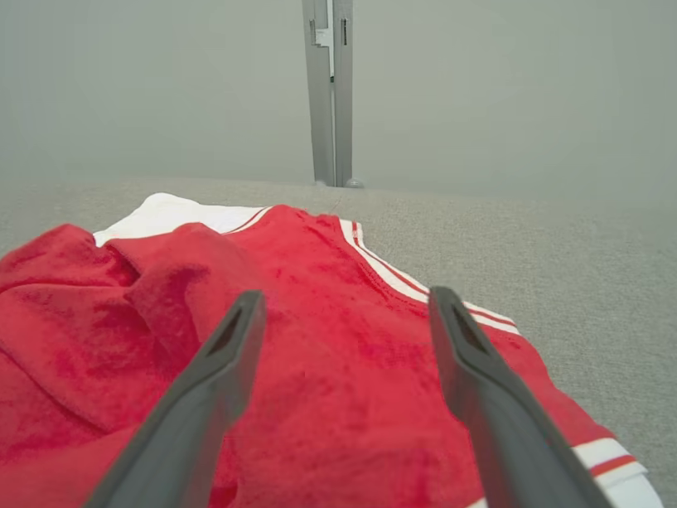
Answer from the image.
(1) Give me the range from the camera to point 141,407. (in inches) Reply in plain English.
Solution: Point 141,407 has a depth from the camera of 7.5in.
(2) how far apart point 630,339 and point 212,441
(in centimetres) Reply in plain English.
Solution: Going straight from point 630,339 to point 212,441 covers 26.1cm.
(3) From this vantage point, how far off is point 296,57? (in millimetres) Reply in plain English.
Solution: In this image, the depth of point 296,57 is roughly 679mm.
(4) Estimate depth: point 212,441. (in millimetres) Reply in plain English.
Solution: The camera sees point 212,441 at a depth of 72mm.
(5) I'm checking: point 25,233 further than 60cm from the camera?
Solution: No.
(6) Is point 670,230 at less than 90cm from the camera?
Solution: Yes.
